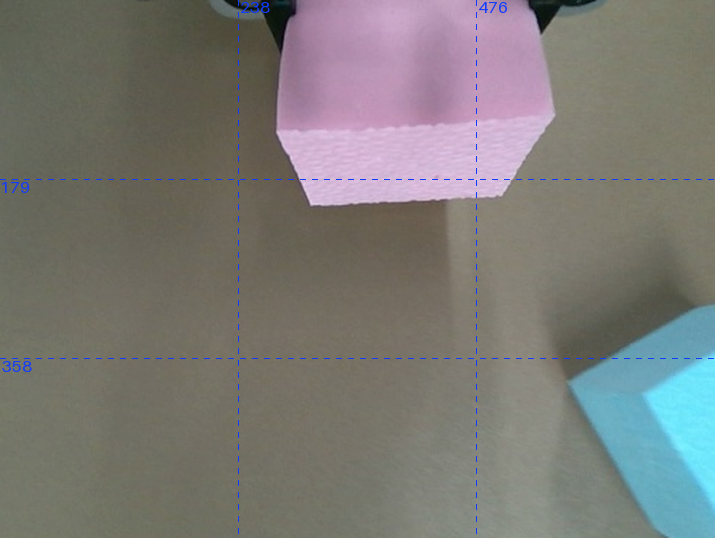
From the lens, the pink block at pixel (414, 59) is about 0.115 metres away.
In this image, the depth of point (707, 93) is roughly 0.222 metres.
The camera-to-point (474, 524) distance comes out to 0.199 metres.
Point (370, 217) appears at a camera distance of 0.219 metres.
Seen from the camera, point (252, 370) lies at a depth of 0.211 metres.
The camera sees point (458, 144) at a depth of 0.123 metres.
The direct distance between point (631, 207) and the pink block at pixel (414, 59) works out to 0.141 metres.
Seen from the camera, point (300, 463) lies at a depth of 0.205 metres.
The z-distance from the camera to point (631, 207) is 0.215 metres.
